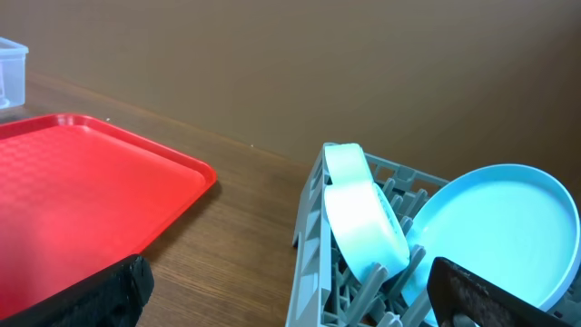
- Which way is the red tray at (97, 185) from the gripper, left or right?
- Left
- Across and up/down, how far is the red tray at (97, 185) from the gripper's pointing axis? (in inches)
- 10 in left, 4 in down
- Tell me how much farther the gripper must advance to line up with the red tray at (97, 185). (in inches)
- 10 in
